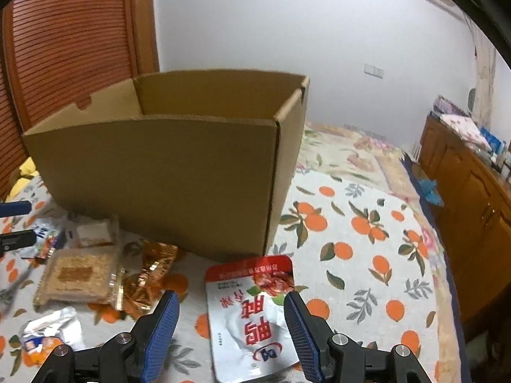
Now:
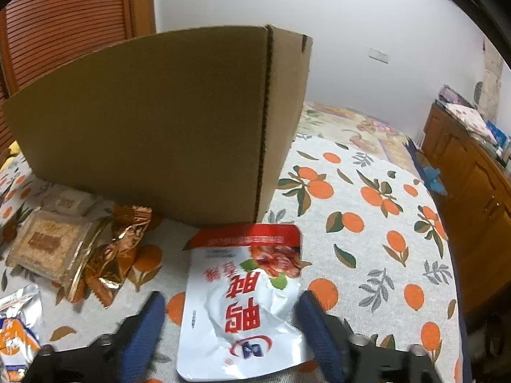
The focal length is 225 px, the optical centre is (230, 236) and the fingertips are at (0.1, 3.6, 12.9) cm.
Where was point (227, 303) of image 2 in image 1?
[244, 323]
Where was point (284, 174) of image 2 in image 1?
[285, 210]
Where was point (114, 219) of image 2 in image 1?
[143, 252]
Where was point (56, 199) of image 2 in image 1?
[81, 230]
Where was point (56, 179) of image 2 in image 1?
[76, 210]
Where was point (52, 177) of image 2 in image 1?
[72, 207]
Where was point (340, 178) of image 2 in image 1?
[333, 211]
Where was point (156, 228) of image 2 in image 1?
[181, 260]
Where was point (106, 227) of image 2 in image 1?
[136, 257]
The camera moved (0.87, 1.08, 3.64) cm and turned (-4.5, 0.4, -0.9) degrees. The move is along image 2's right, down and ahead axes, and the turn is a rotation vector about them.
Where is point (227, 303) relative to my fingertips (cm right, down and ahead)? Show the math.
Match in image 1: (244, 323)
Lens distortion: small
Corrected for the turn = (244, 323) rotated by (4.5, -0.4, 0.9) degrees = (241, 303)
Shift in x = 241 - 227 = 14 px
Pixels from centre = 241 - 230 = 11 px
Depth = (focal length × move right - pixels from centre × move ahead) / shift = (225 × 0.87 - 11 × 3.64) / 14 = (195.75 - 40.04) / 14 = 155.71 / 14 = 11.1 cm
Right of the camera = (x - centre x) × depth / focal length = (227 - 230) × 11.1 / 225 = -0.1 cm
Down from the camera = (y - centre y) × depth / focal length = (303 - 236) × 11.1 / 225 = 3.3 cm
Offset = (right, down, depth) - fingertips = (-0.1, 3.3, 11.1) - (0.1, 3.6, 12.9) = (-0.2, -0.3, -1.8) cm
Between the fingers? yes
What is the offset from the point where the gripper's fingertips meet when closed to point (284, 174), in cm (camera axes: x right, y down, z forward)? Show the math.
Match in image 1: (285, 210)
Lens distortion: too large to triangulate
Depth by eye ≈ 19.2 cm
Right of the camera ≈ 4.8 cm
Down from the camera ≈ -5.6 cm
Offset = (right, down, depth) - fingertips = (4.8, -5.6, 19.2) - (0.1, 3.6, 12.9) = (4.7, -9.2, 6.3) cm
Between the fingers? no
